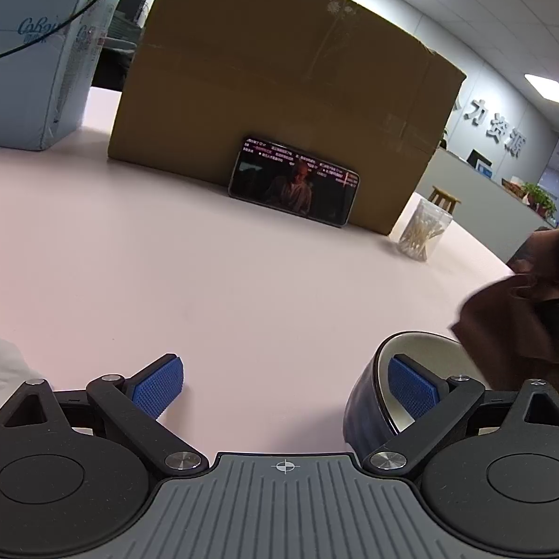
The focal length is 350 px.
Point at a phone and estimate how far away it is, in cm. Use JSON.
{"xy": [272, 175], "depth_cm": 38.7}
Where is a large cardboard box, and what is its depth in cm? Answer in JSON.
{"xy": [245, 48], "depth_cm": 31.7}
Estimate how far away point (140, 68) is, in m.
0.305
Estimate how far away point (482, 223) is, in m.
2.987
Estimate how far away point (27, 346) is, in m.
0.129
